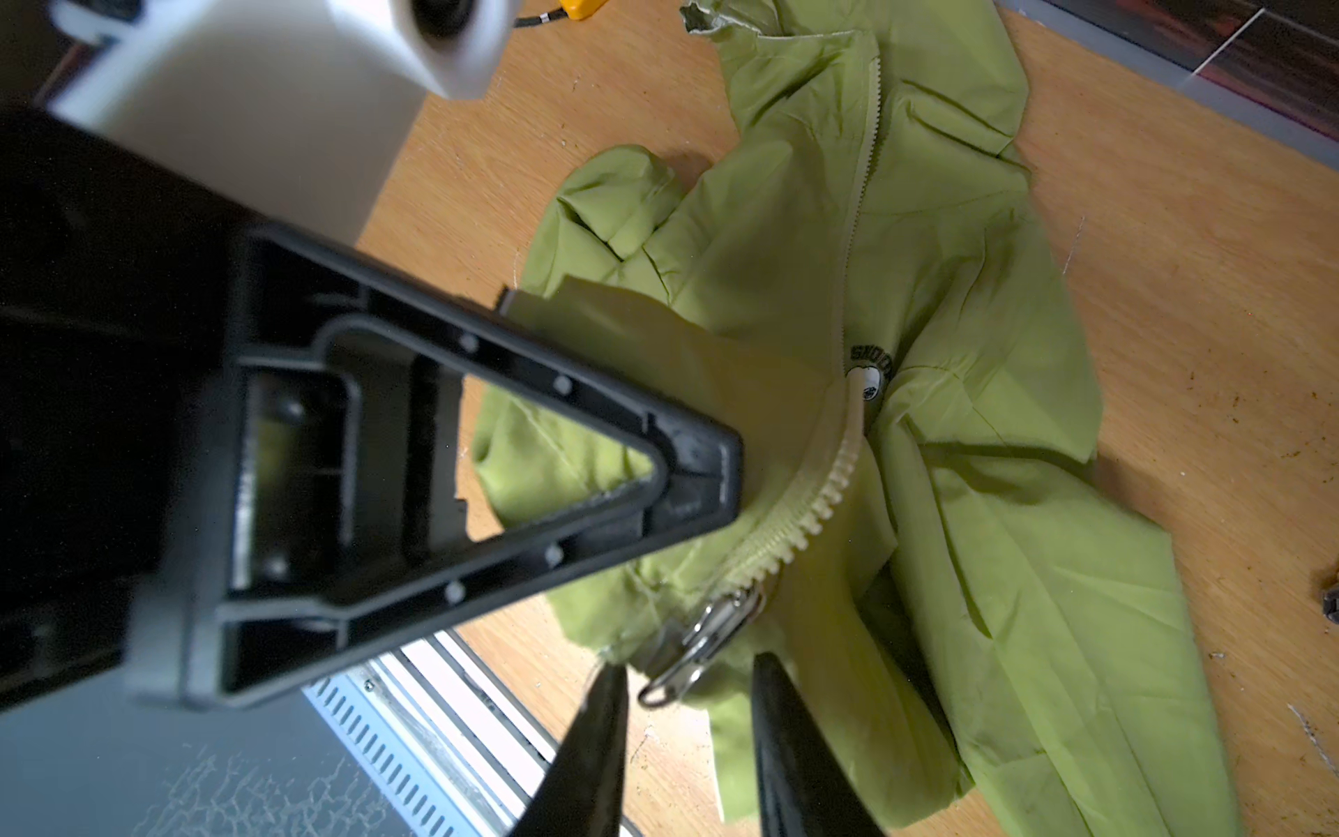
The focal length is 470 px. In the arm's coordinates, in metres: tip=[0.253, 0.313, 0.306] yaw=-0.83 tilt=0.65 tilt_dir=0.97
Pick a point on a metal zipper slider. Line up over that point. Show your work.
Metal zipper slider: at (732, 612)
Spot straight below the gripper: (677, 680)
Gap right in the picture ≈ 0.013 m
Gap up in the picture ≈ 0.014 m
Picture right, in the arm's axes = (cos(yaw), sin(yaw)) = (cos(-0.83), sin(-0.83)) = (0.675, -0.738)
Picture up, in the arm's axes = (-sin(yaw), cos(yaw)) = (0.738, 0.675)
Move = gap right · picture right + gap up · picture up = 0.013 · (0.675, -0.738) + 0.014 · (0.738, 0.675) = (0.019, 0.000) m
Goal = tip + move = (0.253, 0.313) + (0.019, 0.000) = (0.272, 0.313) m
Distance to move = √(0.019² + 0.000²) = 0.019 m
Already lined up (within 0.02 m)? 0.019 < 0.02, so yes
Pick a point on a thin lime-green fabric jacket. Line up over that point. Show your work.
Thin lime-green fabric jacket: at (834, 298)
Spot straight below the gripper: (677, 680)
Gap right in the picture ≈ 0.081 m
Gap up in the picture ≈ 0.177 m
Picture right, in the arm's axes = (cos(yaw), sin(yaw)) = (cos(-0.83), sin(-0.83)) = (0.675, -0.738)
Picture up, in the arm's axes = (-sin(yaw), cos(yaw)) = (0.738, 0.675)
Move = gap right · picture right + gap up · picture up = 0.081 · (0.675, -0.738) + 0.177 · (0.738, 0.675) = (0.185, 0.060) m
Goal = tip + move = (0.253, 0.313) + (0.185, 0.060) = (0.438, 0.373) m
Distance to move = √(0.185² + 0.060²) = 0.194 m
Already lined up (within 0.02 m)? 0.194 ≥ 0.02, so no
